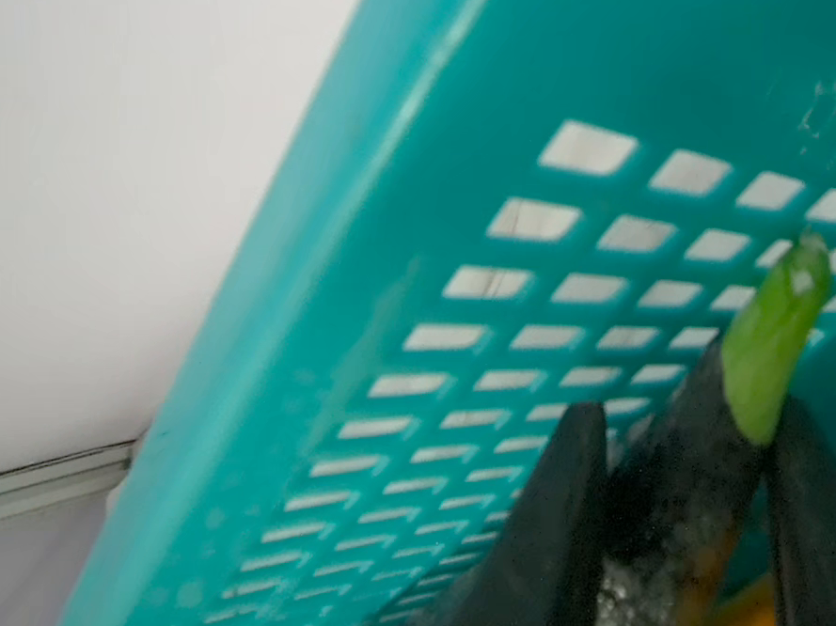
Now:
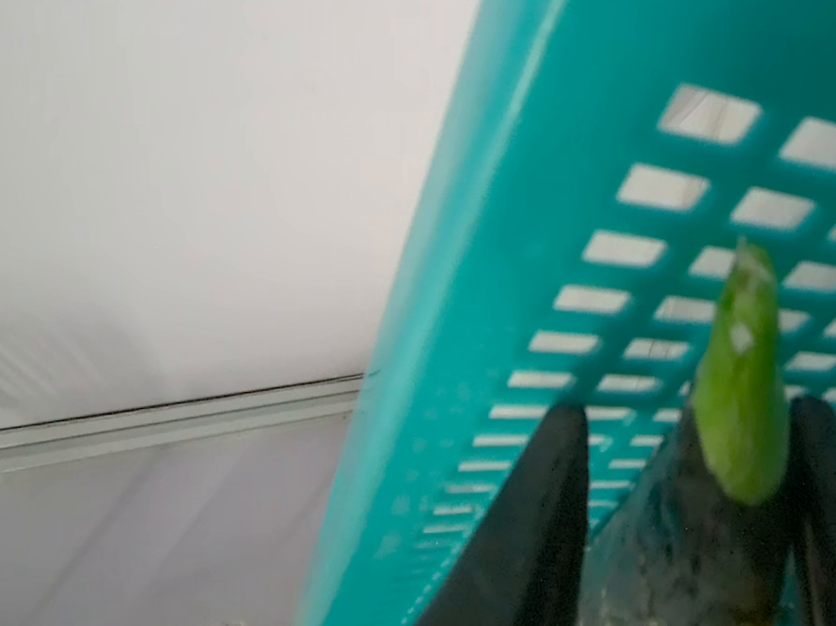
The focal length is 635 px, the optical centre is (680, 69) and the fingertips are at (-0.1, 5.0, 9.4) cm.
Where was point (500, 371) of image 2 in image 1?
[330, 423]
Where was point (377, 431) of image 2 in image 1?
[171, 496]
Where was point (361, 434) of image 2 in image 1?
[140, 503]
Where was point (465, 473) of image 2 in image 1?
[271, 542]
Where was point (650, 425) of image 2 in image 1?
[491, 458]
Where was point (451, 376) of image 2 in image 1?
[265, 436]
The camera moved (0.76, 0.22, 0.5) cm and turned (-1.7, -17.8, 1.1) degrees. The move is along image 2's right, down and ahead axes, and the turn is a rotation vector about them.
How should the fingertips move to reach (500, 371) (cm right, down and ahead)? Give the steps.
In image 1: (330, 423)
Lens distortion: small
Without the rotation = (330, 423) rotated by (1.7, 17.8, -1.1) degrees = (565, 367)
Shift in x = 565 − 500 = 65 px
Pixels from centre = 565 − 680 = -115 px
Depth = (focal length × move right − pixels from centre × move ahead) ÷ shift = (635 × 0.76 − (-115) × 0.5) ÷ 65 = (482.6 − (-57.5)) ÷ 65 = 540.1 ÷ 65 = 8.3 cm
Right of the camera ≈ -2.4 cm
Down from the camera ≈ 3.7 cm
From the fingertips = (right, down, depth) − fingertips = (-2.4, 3.7, 8.3) − (-0.1, 5.0, 9.4) = (-2.3, -1.3, -1.1) cm
Between the fingers? maybe
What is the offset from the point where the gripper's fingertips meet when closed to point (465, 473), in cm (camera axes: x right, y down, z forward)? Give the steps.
In image 1: (271, 542)
Lens distortion: small
Without the rotation = (271, 542) rotated by (1.7, 17.8, -1.1) degrees = (522, 461)
Shift in x = 522 − 465 = 57 px
Pixels from centre = 522 − 680 = -158 px
Depth = (focal length × move right − pixels from centre × move ahead) ÷ shift = (635 × 0.76 − (-158) × 0.5) ÷ 57 = (482.6 − (-79)) ÷ 57 = 561.6 ÷ 57 = 9.9 cm
Right of the camera ≈ -3.3 cm
Down from the camera ≈ 5.9 cm
From the fingertips = (right, down, depth) − fingertips = (-3.3, 5.9, 9.9) − (-0.1, 5.0, 9.4) = (-3.2, 0.9, 0.5) cm
Between the fingers? maybe
